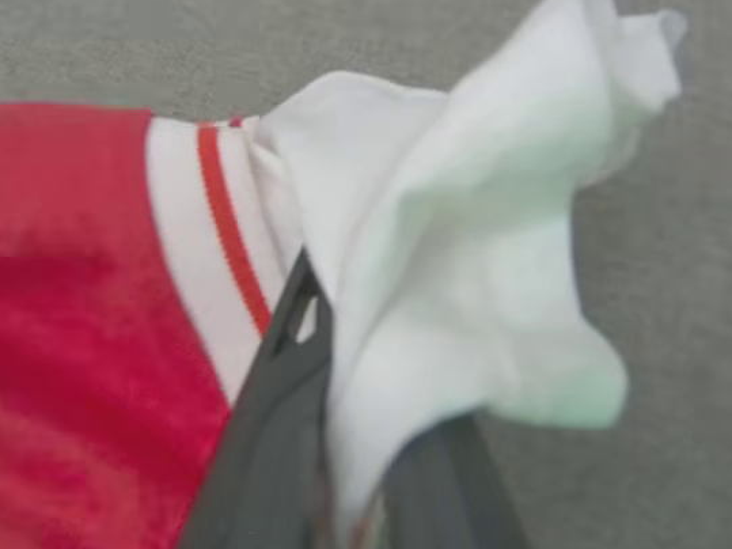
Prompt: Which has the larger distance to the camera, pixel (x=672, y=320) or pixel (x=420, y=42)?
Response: Pixel (x=420, y=42).

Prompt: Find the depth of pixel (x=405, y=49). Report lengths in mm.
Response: 204 millimetres.

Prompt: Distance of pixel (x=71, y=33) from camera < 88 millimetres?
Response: No.

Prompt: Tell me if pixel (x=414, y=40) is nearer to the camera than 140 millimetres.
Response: No.

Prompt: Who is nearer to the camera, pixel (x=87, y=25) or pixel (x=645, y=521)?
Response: Pixel (x=645, y=521).

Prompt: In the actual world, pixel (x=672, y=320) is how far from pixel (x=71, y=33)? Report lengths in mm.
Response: 209 millimetres.

